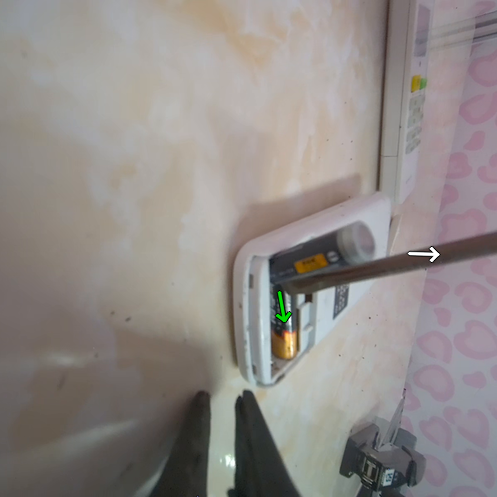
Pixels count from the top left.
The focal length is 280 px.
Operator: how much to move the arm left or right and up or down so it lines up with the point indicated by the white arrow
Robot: Just 5.5 cm to the right and 5.5 cm up.
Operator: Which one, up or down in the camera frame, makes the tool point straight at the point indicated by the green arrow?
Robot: Up from the camera's view.
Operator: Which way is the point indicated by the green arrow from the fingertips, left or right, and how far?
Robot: Probably 2.4 cm to the right.
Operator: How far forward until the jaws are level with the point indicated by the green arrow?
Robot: It's 1.7 cm.
